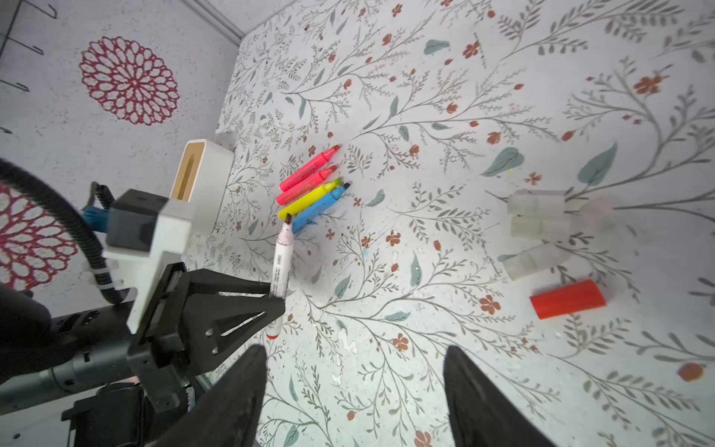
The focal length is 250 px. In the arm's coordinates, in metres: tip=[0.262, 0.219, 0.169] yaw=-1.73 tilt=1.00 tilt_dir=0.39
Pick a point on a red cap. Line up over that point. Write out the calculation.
Red cap: pixel (567, 299)
Going straight down, the gripper lands at: (468, 332)
Offset right in the picture ≈ 0.069 m
Offset up in the picture ≈ 0.022 m
Picture right, in the arm's axes = (cos(yaw), sin(yaw)) = (cos(-1.73), sin(-1.73)) = (-0.159, -0.987)
Picture up, in the arm's axes = (-sin(yaw), cos(yaw)) = (0.987, -0.159)
Move = offset right · picture right + offset up · picture up = 0.069 · (-0.159, -0.987) + 0.022 · (0.987, -0.159) = (0.011, -0.072) m
Target = tip + move = (0.262, 0.219) + (0.011, -0.072) = (0.273, 0.147) m
Length of the move = √(0.011² + (-0.072)²) = 0.073 m
Lined up to begin with (within 0.02 m)? 0.073 ≥ 0.02, so no
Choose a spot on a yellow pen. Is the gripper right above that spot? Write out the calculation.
Yellow pen: pixel (309, 197)
Going straight down, the gripper lands at: (468, 332)
Offset right in the picture ≈ -0.181 m
Offset up in the picture ≈ 0.157 m
Picture right, in the arm's axes = (cos(yaw), sin(yaw)) = (cos(-1.73), sin(-1.73)) = (-0.159, -0.987)
Picture up, in the arm's axes = (-sin(yaw), cos(yaw)) = (0.987, -0.159)
Move = offset right · picture right + offset up · picture up = -0.181 · (-0.159, -0.987) + 0.157 · (0.987, -0.159) = (0.184, 0.154) m
Target = tip + move = (0.262, 0.219) + (0.184, 0.154) = (0.446, 0.373) m
Length of the move = √(0.184² + 0.154²) = 0.240 m
Lined up (within 0.02 m)? 0.240 ≥ 0.02, so no
